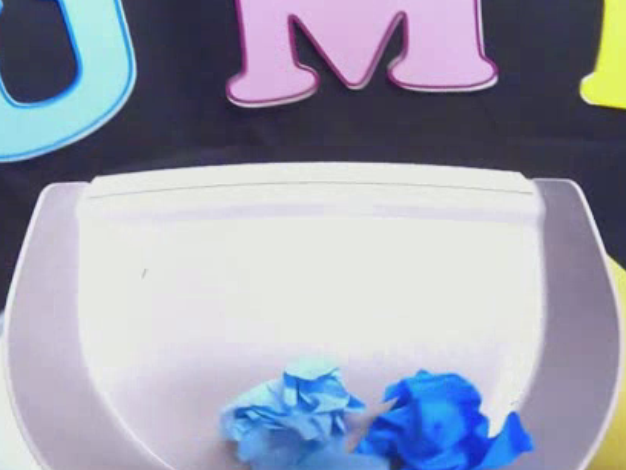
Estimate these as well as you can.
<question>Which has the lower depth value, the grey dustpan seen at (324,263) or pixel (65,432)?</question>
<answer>That's pixel (65,432).</answer>
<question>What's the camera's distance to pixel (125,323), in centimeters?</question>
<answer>It's about 16.4 cm away.</answer>
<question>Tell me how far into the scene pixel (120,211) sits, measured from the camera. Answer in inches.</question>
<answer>6.9 in from the camera.</answer>
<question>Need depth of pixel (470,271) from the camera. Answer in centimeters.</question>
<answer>Around 17.3 cm.</answer>
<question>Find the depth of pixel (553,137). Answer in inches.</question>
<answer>27.7 in from the camera.</answer>
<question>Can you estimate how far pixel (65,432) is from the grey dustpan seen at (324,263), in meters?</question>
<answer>Approximately 0.107 m.</answer>
